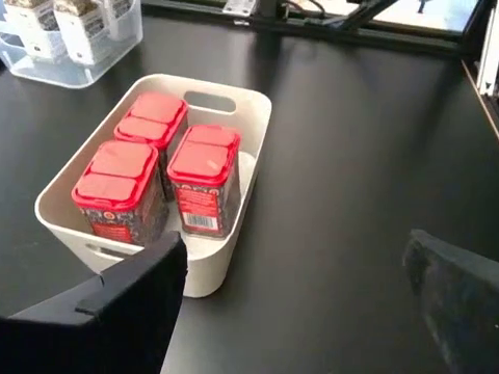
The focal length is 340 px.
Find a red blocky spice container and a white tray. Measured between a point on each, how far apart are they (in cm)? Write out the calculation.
Red blocky spice container: at (204, 176), depth ≈ 25.8 cm
White tray: at (100, 252), depth ≈ 24.4 cm
Gap across the image ≈ 9.3 cm
Depth gap = 25.8 - 24.4 = 1.4 cm
Straight-line distance = √(gap across the image² + depth gap²) = √(9.3² + 1.4²) = 9.4 cm
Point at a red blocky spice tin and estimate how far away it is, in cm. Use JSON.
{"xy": [153, 124], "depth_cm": 28.8}
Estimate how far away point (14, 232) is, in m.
0.306
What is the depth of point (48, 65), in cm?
44.2
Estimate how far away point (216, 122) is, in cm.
36.8
